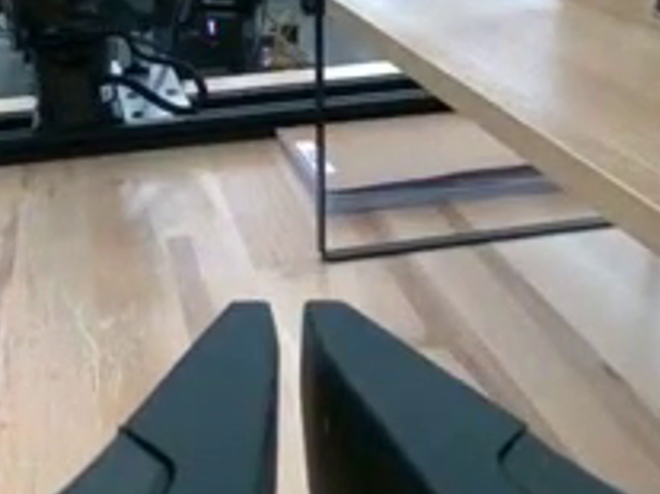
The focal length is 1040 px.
1. Point (524, 470) vs point (55, 196): is the first one farther from the camera? True or false?
False
2. Is point (94, 90) nearer than 40 centimetres to the camera or not? True or false?
False
3. What depth does the camera see point (52, 371) at?
From where the picture was taken, point (52, 371) is about 47.4 centimetres away.
4. how far away is point (419, 170) from point (94, 90)
Straight-line distance, point (94, 90) to point (419, 170): 24.4 centimetres.
5. Which is farther out, point (419, 170) or point (141, 380)?
Comparing point (141, 380) and point (419, 170), the more distant object is point (419, 170).
